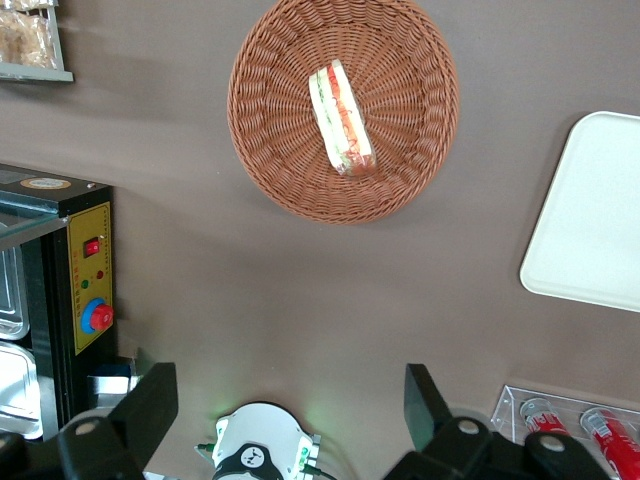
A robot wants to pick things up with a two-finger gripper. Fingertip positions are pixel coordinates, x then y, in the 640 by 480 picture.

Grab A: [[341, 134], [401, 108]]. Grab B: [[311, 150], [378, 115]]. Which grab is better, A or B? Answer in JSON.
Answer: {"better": "B", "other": "finger_hits_object"}

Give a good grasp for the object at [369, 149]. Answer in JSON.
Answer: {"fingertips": [[315, 143], [373, 118]]}

